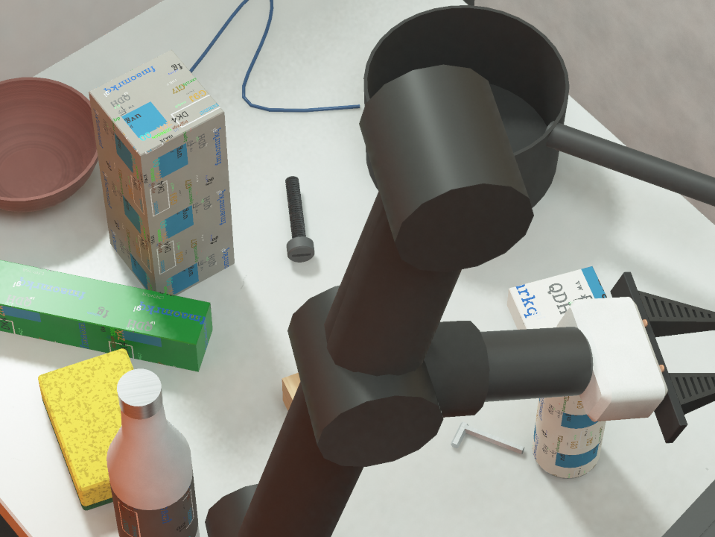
Q: Is the spot at <11, 68> or the bolt located at <299, 240> the nearer one?
A: The bolt located at <299, 240> is closer.
Q: How far from the camera would you say the box located at <164, 174> is in m?
A: Roughly 1.72 m from the viewpoint.
Q: How far is the hex key located at <484, 436> from where the picture was taken in m?
A: Close to 1.77 m.
Q: How far does the spot at <273, 250> lie from the point of view of this shot in m?
A: About 1.88 m from the camera.
Q: Tell me how far it is between the box located at <164, 174> and the spot at <438, 385>. (in m)
A: It's about 0.43 m.
Q: distance from camera to the spot at <124, 403> in m?
A: I'd say 1.52 m.
